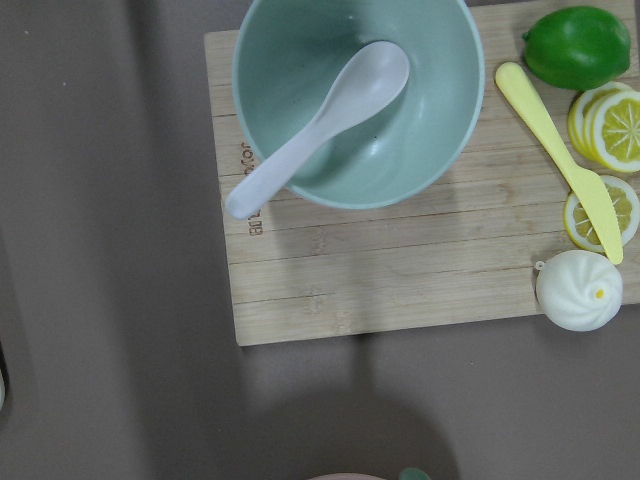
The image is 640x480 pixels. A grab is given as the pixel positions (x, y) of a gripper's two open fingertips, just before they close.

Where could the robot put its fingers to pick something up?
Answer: [[556, 340], [585, 236]]

